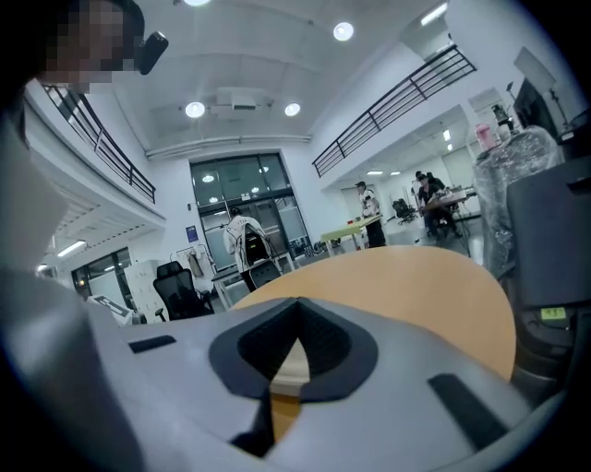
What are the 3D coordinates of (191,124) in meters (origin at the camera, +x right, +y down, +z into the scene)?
(-3.505, -3.531, 3.274)

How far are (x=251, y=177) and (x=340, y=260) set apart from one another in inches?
195.61

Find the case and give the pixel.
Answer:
[293,364]

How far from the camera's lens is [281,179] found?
17.505ft

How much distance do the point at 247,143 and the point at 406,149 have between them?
5347 millimetres

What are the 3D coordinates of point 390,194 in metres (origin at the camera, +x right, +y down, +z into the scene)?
(4.467, -1.785, 5.878)

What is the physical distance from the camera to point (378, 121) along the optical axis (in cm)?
283.2

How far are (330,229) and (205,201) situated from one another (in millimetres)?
4618

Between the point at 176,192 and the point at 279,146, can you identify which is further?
the point at 279,146

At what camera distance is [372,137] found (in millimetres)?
3145

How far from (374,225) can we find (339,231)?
88.8 centimetres

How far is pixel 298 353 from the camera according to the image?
10.36 inches

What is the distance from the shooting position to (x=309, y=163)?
18.190 ft

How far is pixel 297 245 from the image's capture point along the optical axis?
515.1 cm

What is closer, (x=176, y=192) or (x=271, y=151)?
(x=176, y=192)

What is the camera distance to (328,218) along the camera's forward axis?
5482 millimetres

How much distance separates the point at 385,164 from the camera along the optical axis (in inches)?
166.32

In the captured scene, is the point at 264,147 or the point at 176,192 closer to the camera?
the point at 176,192
